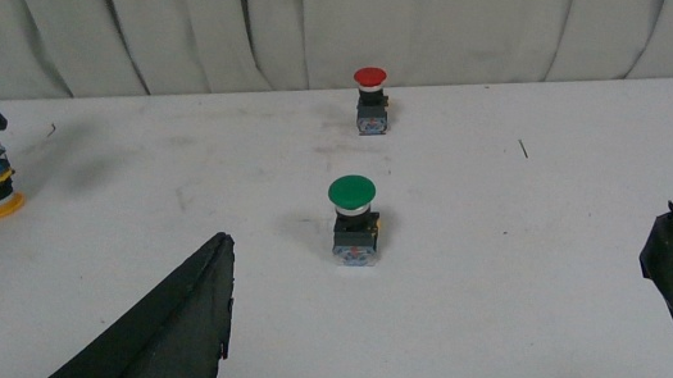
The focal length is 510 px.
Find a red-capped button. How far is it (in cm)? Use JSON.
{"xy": [371, 76], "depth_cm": 58.9}
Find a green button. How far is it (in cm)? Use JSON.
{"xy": [350, 191], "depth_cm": 41.7}
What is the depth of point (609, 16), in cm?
65.2
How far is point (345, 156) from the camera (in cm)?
58.3
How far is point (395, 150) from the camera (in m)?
0.59
